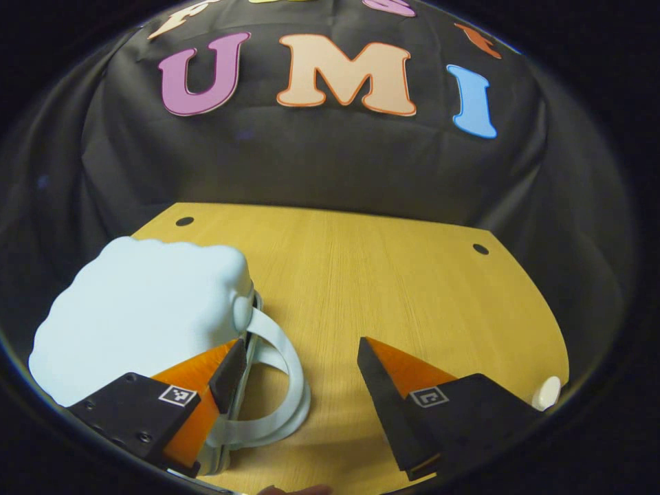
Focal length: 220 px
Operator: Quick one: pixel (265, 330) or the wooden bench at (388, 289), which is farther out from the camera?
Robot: the wooden bench at (388, 289)
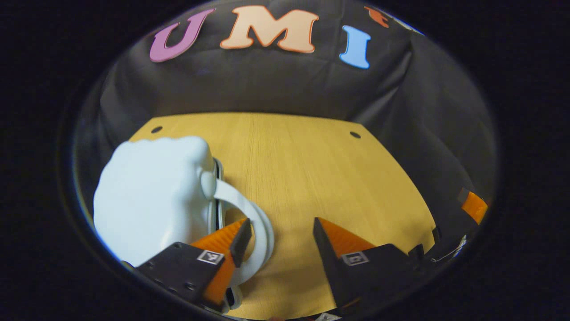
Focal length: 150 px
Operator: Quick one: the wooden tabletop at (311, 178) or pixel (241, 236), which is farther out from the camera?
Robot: the wooden tabletop at (311, 178)
